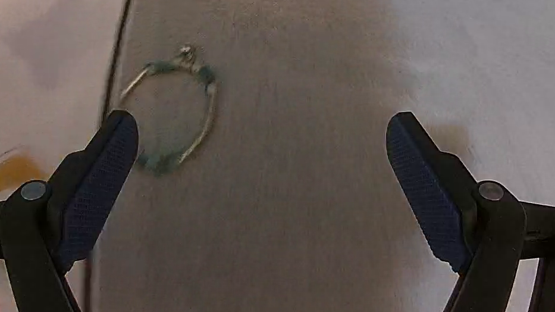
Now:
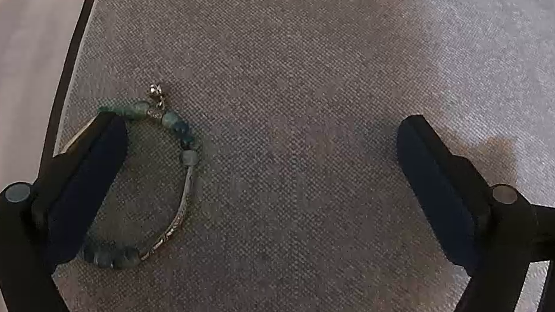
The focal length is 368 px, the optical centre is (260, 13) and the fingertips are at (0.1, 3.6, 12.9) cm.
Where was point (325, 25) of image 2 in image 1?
[305, 5]
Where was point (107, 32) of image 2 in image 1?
[145, 17]
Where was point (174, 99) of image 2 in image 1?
[198, 55]
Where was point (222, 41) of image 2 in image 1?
[229, 18]
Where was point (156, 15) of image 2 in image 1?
[179, 4]
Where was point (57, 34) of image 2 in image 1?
[106, 22]
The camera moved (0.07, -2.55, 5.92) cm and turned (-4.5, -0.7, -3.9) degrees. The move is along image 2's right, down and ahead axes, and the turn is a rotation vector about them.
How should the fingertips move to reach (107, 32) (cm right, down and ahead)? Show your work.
Same point in image 1: (145, 17)
Lens distortion: small
Corrected for the turn = (145, 17) rotated by (4.5, 0.7, 3.9) degrees = (151, -20)
Disparity in y = -20 − 32 = -52 px
Pixels from centre = -20 − 13 = -33 px
Depth = (focal length × move down − pixels from centre × move ahead) ÷ disparity = (368 × (-2.55) − (-33) × 5.92) ÷ (-52) = (-938.4 − (-195.36)) ÷ (-52) = -743.04 ÷ (-52) = 14.3 cm
Right of the camera ≈ -6.3 cm
Down from the camera ≈ 0.8 cm
From the fingertips = (right, down, depth) − fingertips = (-6.3, 0.8, 14.3) − (0.1, 3.6, 12.9) = (-6.4, -2.8, 1.4) cm
Between the fingers? no
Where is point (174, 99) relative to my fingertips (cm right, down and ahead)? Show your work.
Same point in image 1: (198, 55)
Lens distortion: small
Corrected for the turn = (198, 55) rotated by (4.5, 0.7, 3.9) degrees = (201, 22)
Disparity in y = 22 − 99 = -77 px
Pixels from centre = 22 − 13 = 9 px
Depth = (focal length × move down − pixels from centre × move ahead) ÷ disparity = (368 × (-2.55) − 9 × 5.92) ÷ (-77) = (-938.4 − 53.28) ÷ (-77) = -991.68 ÷ (-77) = 12.9 cm
Right of the camera = (x − centre x) × depth ÷ focal length = (174 − 260) × 12.9 ÷ 368 = -3.0 cm
Down from the camera = (y − centre y) × depth ÷ focal length = (99 − 13) × 12.9 ÷ 368 = 3.0 cm
From the fingertips = (right, down, depth) − fingertips = (-3.0, 3.0, 12.9) − (0.1, 3.6, 12.9) = (-3.1, -0.6, 0.0) cm
Between the fingers? maybe
